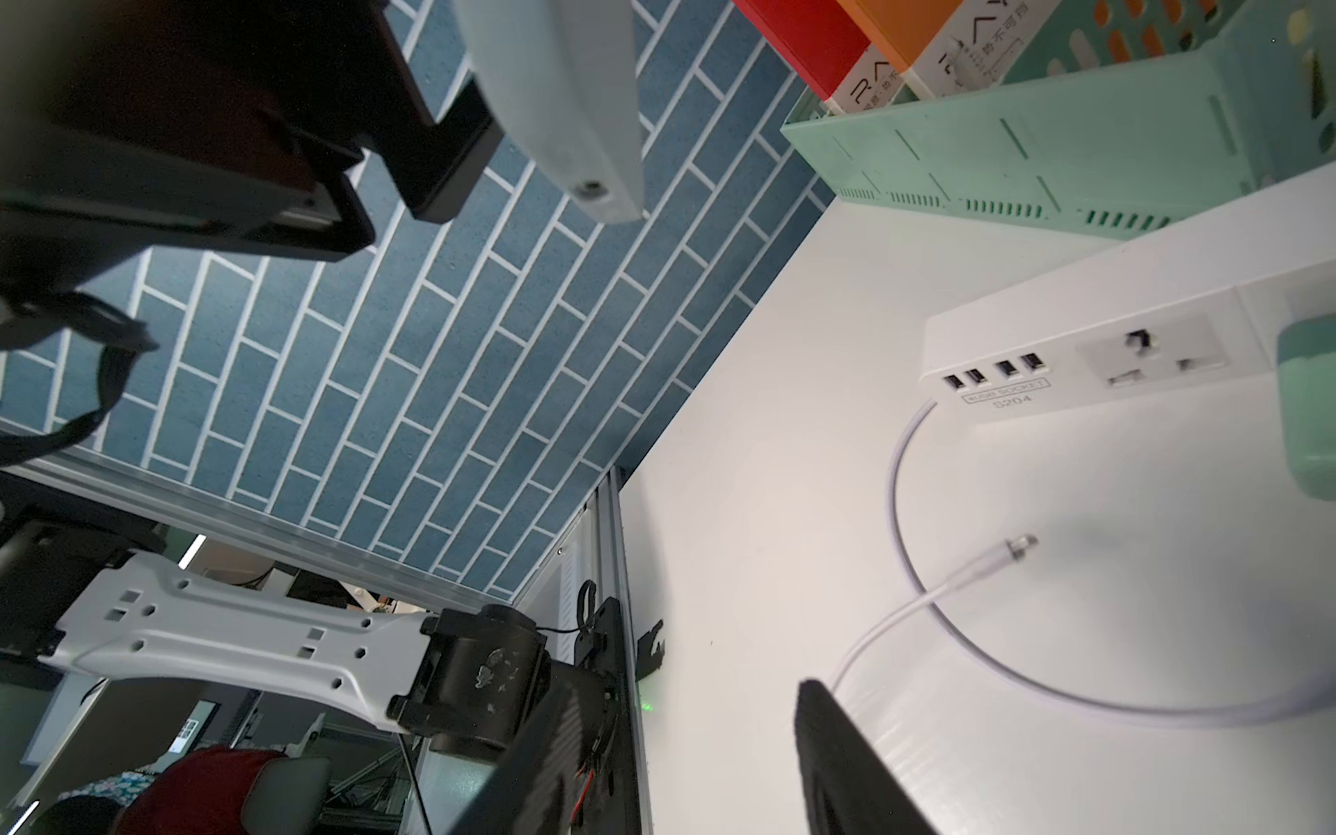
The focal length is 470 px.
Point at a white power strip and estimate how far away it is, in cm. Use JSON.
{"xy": [1171, 311], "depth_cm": 15.0}
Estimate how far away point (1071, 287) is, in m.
0.18
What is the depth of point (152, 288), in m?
0.44
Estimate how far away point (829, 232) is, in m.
0.44
